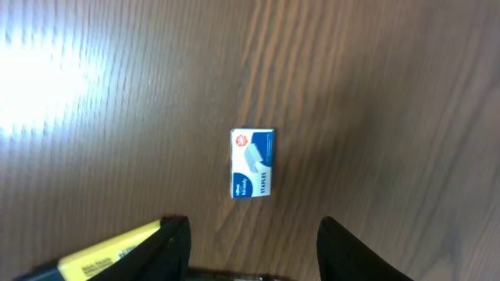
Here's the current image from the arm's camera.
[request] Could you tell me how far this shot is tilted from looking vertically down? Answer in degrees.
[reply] 16
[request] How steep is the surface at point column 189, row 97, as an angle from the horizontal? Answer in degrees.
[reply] 0
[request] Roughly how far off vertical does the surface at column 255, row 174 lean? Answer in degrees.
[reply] 86
